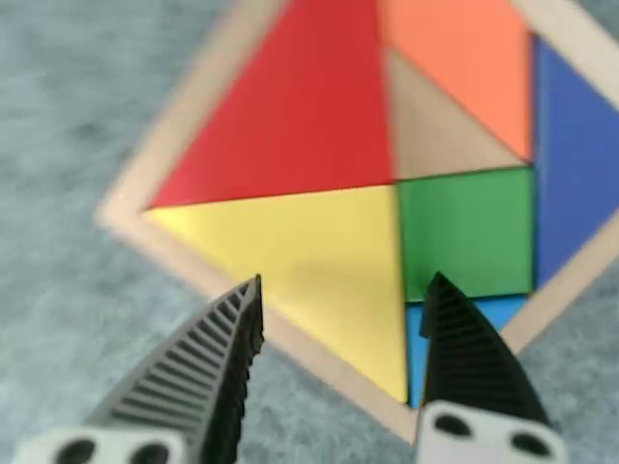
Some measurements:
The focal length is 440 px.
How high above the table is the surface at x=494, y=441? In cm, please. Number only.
6.6
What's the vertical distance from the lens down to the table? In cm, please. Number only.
12.6
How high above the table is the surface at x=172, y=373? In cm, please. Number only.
4.7
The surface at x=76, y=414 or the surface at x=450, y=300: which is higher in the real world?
surface at x=450, y=300
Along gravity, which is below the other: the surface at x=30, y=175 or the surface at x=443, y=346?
surface at x=30, y=175
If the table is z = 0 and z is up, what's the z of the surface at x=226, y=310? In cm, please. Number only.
2.5
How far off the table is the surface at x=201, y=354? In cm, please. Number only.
4.2
